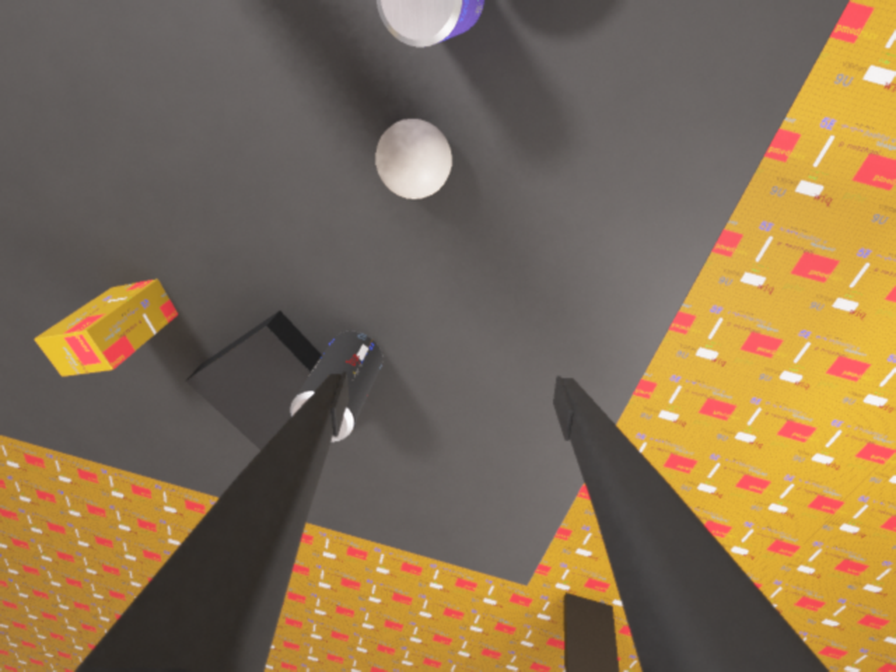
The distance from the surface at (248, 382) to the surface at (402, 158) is 35.1 centimetres.
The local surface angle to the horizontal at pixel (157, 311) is 90 deg.
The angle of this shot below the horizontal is 56 deg.
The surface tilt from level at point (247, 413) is 0 deg.
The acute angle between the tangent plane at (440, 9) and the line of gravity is 90 deg.
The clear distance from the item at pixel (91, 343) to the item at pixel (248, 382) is 6.5 centimetres.
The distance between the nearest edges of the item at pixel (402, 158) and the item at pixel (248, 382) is 22.3 centimetres.
